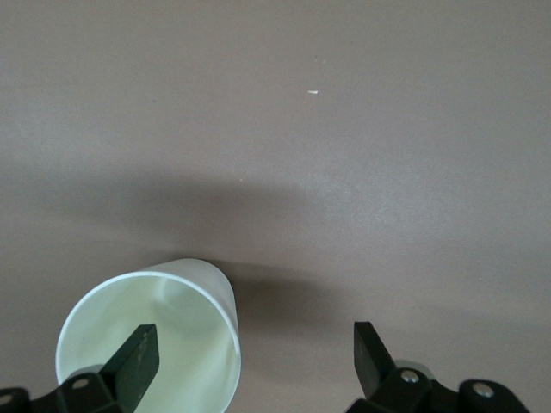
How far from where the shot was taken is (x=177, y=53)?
21.5 centimetres

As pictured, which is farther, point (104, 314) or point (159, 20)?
point (159, 20)

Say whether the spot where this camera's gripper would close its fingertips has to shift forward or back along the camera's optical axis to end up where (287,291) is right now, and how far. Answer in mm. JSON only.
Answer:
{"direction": "forward", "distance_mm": 55}

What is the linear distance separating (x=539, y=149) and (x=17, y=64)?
34.4 cm

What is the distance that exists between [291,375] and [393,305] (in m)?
0.082

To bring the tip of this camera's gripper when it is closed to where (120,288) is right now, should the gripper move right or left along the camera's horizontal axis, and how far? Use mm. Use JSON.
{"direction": "left", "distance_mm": 65}

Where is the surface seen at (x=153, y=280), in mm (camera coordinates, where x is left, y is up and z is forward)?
(81, -47, 217)

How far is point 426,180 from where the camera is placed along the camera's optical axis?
0.215m

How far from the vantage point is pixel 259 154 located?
0.216 metres

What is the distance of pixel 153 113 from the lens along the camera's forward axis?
0.710ft

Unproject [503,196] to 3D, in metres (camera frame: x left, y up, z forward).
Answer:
(-0.147, 0.007, 0.215)

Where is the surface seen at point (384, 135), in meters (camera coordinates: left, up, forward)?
(-0.069, 0.047, 0.215)

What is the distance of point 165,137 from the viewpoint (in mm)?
217

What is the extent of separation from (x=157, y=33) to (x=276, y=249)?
161 mm

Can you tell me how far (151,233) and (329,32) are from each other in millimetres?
174

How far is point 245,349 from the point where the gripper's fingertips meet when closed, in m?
0.067

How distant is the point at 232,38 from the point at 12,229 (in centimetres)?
19.3

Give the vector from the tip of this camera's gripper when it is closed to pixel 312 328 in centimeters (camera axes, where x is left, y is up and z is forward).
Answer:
(-3.4, -2.0, 5.6)

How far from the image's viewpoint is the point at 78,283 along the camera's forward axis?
22.0 cm

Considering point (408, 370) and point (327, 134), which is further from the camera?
point (327, 134)

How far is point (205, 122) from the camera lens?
21.6 centimetres

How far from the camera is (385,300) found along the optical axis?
0.218 meters

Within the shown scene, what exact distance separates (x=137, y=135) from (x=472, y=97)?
21.9 centimetres

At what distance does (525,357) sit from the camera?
218 mm

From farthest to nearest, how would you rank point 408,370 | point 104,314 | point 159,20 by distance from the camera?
point 159,20 → point 104,314 → point 408,370

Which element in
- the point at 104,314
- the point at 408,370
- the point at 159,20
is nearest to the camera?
the point at 408,370
